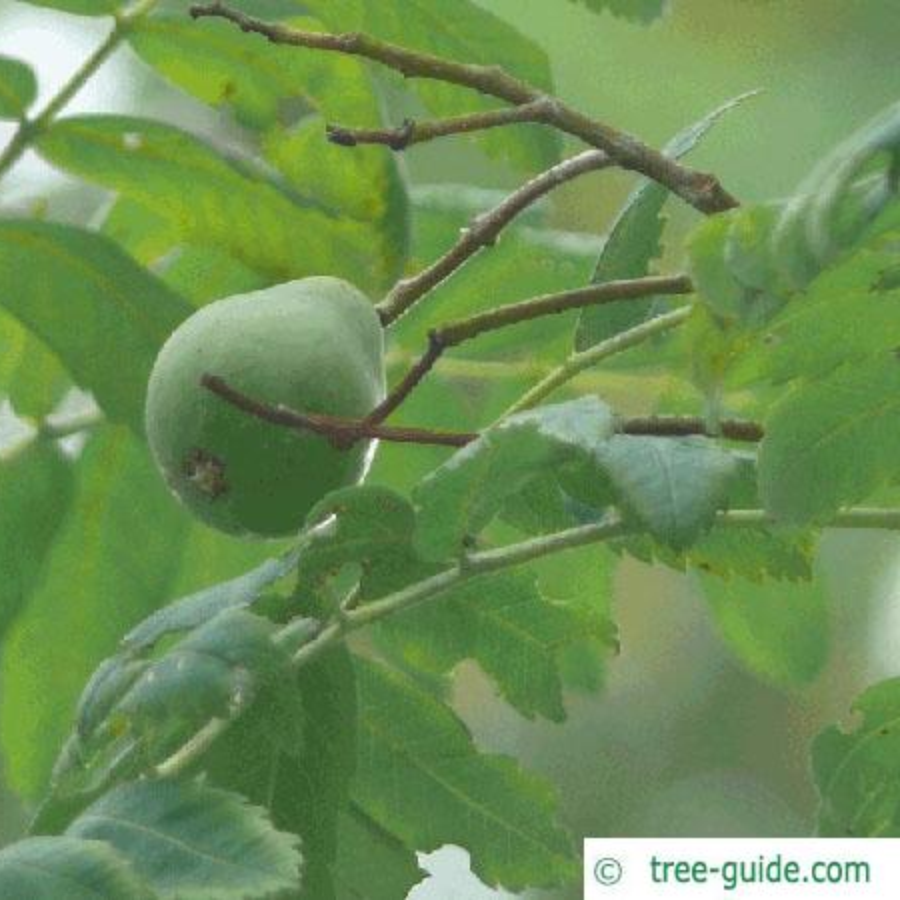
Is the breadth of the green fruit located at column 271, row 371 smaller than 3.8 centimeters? yes
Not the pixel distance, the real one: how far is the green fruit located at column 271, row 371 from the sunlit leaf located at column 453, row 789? ~46 millimeters
